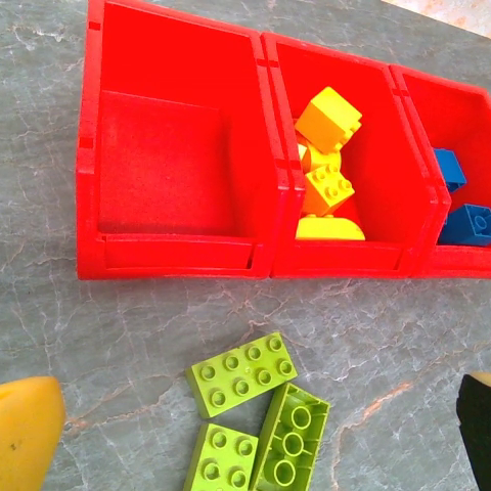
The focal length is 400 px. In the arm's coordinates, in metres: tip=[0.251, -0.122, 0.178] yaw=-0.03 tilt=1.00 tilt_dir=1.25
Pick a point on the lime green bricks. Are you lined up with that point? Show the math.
Lime green bricks: at (242, 372)
Spot straight below the gripper: (146, 432)
Gap right in the picture ≈ 0.052 m
Gap up in the picture ≈ 0.034 m
Picture right, in the arm's axes = (cos(yaw), sin(yaw)) = (cos(-0.03), sin(-0.03)) = (1.000, -0.030)
Picture up, in the arm's axes = (-sin(yaw), cos(yaw)) = (0.030, 1.000)
Move = gap right × picture right + gap up × picture up = 0.052 × (1.000, -0.030) + 0.034 × (0.030, 1.000) = (0.053, 0.032) m
Target = tip + move = (0.251, -0.122) + (0.053, 0.032) = (0.304, -0.090) m
Distance to move = √(0.053² + 0.032²) = 0.062 m
Lined up (within 0.02 m)? 0.062 ≥ 0.02, so no
